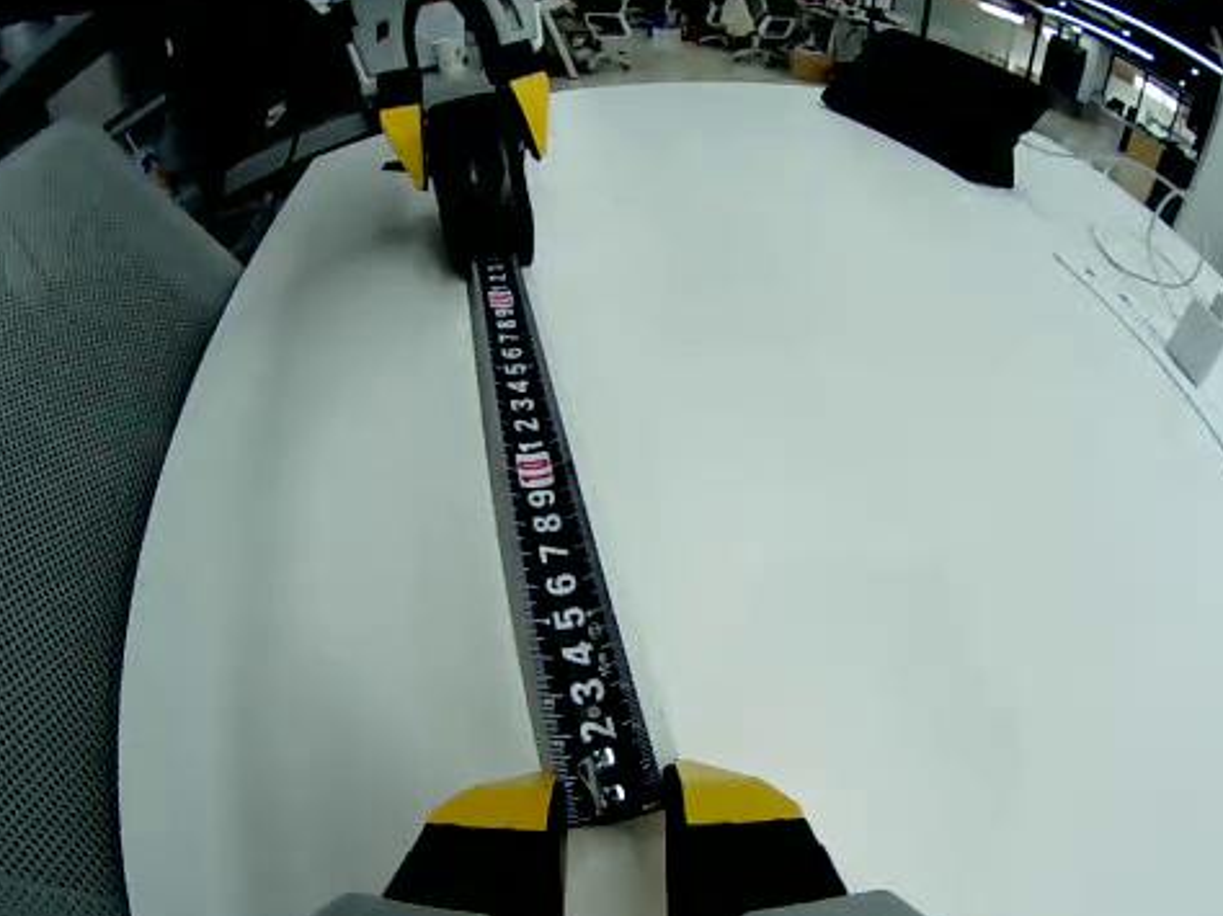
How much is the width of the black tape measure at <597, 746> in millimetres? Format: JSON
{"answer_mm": 26}

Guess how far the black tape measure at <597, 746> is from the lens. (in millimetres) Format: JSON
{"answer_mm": 122}

